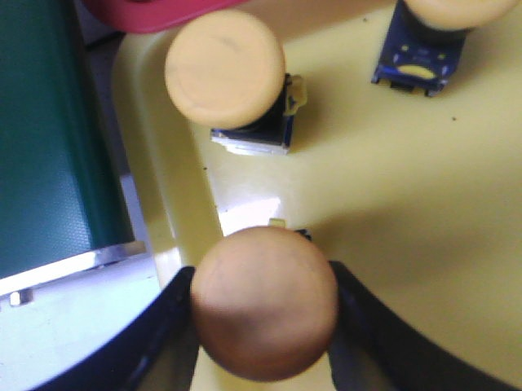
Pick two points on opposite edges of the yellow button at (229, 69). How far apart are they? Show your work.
True span ≈ 3.8 cm
Edge pixels: (165, 69), (285, 69)
Span in pixels = 285 - 165 = 120 px
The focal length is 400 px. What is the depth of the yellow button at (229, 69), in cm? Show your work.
Depth = focal length * true span / span in pixels = 400 * 3.8 / 120 = 12.7 cm
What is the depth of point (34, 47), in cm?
14.1
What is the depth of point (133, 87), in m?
0.179
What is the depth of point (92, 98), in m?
0.147
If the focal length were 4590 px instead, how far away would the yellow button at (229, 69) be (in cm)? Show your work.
Depth = focal length * true span / span in pixels = 4590 * 3.8 / 120 = 145.3 cm
